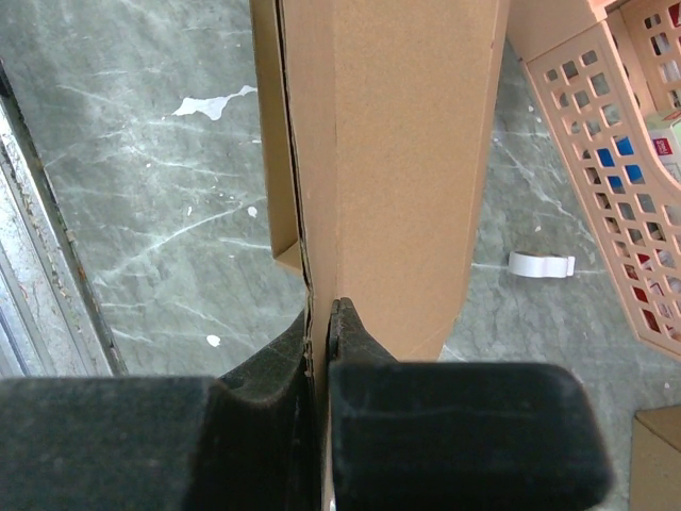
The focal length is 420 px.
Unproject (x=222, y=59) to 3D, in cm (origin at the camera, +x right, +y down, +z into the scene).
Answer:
(-9.0, -13.8, 29.8)

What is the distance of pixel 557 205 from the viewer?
333 mm

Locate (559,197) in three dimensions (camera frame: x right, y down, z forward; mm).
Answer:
(168, -44, 332)

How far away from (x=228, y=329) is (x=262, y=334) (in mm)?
27

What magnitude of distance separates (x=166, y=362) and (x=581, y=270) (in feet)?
1.13

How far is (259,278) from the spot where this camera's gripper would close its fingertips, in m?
0.19

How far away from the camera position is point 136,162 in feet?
1.00

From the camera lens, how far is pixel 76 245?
311mm

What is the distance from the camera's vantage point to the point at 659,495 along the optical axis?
0.34m

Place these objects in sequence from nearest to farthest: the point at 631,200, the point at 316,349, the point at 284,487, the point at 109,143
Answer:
1. the point at 284,487
2. the point at 316,349
3. the point at 631,200
4. the point at 109,143

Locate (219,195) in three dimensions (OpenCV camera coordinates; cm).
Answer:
(-9.6, -4.3, 31.2)

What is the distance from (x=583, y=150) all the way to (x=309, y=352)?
0.961 ft

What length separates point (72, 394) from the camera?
0.109 ft

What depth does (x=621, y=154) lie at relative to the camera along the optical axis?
0.875 feet

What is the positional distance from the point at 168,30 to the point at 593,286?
383mm

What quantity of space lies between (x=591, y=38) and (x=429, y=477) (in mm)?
285

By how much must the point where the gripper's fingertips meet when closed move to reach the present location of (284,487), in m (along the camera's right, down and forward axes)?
(-0.007, 0.019, -0.086)

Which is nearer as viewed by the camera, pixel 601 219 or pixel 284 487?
pixel 284 487

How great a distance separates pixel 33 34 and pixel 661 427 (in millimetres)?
567

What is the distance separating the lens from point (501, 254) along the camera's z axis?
13.24 inches

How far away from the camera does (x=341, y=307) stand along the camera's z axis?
0.444ft

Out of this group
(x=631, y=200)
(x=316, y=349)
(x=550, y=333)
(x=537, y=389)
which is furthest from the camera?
(x=550, y=333)

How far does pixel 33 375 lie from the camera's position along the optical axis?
0.32 meters

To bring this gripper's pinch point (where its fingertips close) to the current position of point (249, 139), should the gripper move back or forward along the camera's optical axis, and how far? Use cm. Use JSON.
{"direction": "forward", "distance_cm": 15.8}

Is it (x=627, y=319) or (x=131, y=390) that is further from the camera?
(x=627, y=319)

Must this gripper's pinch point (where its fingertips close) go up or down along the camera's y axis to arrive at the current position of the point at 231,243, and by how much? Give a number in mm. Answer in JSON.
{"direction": "up", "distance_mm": 24}

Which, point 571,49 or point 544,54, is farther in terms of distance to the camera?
point 544,54
